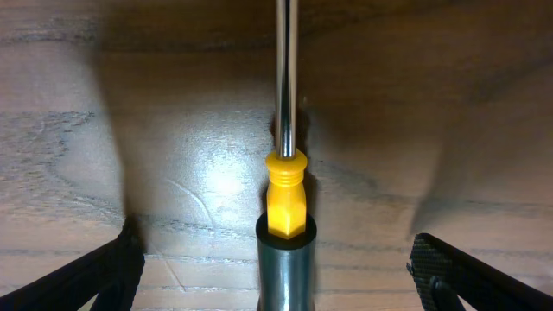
To line the gripper up with the screwdriver at pixel 285,194, it should move 0 centimeters right and 3 centimeters up.
The screwdriver at pixel 285,194 lies at roughly 7 centimeters from the camera.
